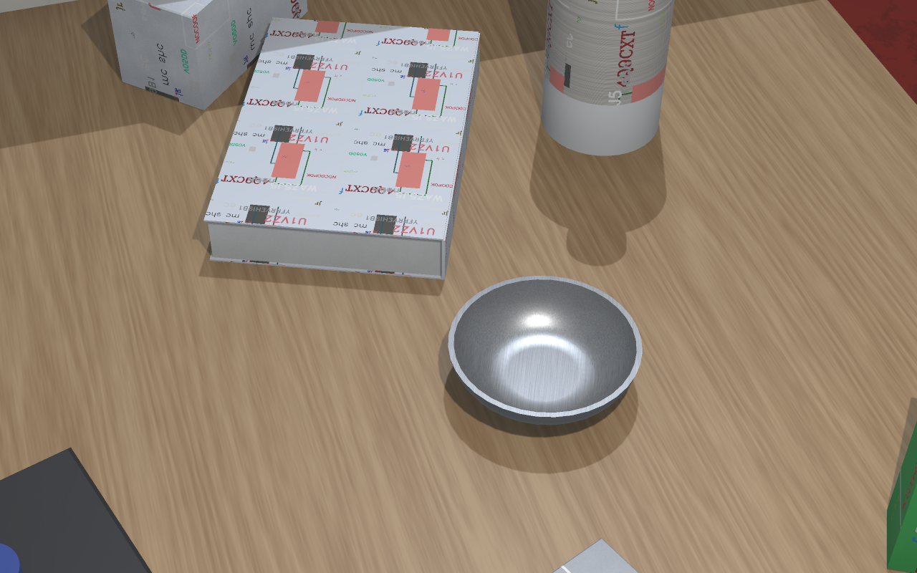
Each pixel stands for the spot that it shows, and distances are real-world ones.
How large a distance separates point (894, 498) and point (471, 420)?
21.8cm

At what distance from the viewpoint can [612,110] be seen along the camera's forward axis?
94.0cm

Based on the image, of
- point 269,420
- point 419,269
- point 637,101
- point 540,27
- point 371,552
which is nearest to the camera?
point 371,552

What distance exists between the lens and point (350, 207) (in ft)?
2.888

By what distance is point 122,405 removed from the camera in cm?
81.4

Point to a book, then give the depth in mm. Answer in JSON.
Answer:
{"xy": [348, 150], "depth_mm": 917}

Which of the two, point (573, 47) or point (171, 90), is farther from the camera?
point (171, 90)

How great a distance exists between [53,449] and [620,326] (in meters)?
0.306

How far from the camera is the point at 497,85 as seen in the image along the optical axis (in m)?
1.016

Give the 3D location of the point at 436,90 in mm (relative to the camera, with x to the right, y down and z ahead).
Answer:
(-14, -123, 959)

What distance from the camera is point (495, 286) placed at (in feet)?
2.757

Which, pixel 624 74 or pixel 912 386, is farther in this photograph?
pixel 624 74

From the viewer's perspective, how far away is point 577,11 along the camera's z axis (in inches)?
35.35

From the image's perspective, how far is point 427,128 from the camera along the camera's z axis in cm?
93.2

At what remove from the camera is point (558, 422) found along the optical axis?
2.563ft

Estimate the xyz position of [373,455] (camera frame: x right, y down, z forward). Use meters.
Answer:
(-0.044, 0.088, 0.791)

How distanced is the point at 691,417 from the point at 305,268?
0.788 feet

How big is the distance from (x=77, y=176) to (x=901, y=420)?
50.9 cm
